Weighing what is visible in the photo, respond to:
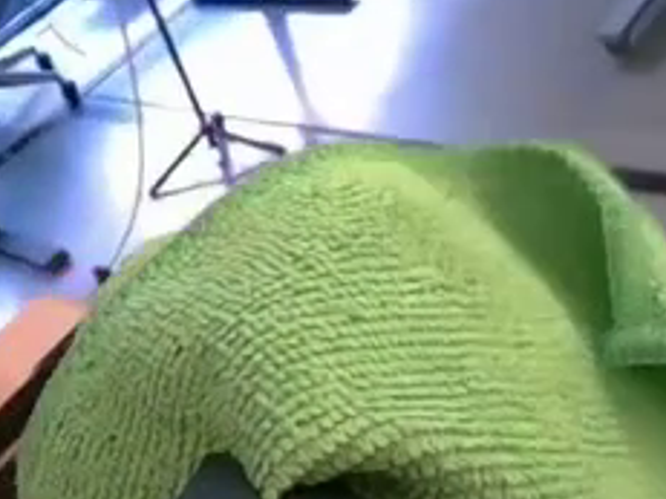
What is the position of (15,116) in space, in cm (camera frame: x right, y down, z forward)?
(-118.6, -49.8, 341.2)

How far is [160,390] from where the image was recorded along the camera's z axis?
10.7 cm

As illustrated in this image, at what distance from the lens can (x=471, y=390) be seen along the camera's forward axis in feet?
0.36

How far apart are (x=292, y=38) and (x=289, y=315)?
315.7 cm

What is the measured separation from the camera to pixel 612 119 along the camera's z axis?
2316mm

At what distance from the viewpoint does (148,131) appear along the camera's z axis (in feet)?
9.78

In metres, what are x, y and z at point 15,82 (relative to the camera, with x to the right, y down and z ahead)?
(-1.177, -0.622, 3.396)

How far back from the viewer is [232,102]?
296.7cm

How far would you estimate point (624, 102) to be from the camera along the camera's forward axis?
2.36 m

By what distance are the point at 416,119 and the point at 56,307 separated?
6.097 ft

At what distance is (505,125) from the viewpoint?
95.59 inches

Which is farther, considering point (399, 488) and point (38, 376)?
point (38, 376)

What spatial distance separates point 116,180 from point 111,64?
2.768 ft

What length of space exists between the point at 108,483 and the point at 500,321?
0.169 feet

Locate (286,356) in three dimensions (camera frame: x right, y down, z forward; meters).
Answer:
(-0.005, 0.012, 0.101)

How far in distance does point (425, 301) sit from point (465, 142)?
2340 millimetres

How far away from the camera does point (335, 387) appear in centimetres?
10.0

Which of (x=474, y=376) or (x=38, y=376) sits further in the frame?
(x=38, y=376)

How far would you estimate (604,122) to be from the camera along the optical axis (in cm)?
231.8
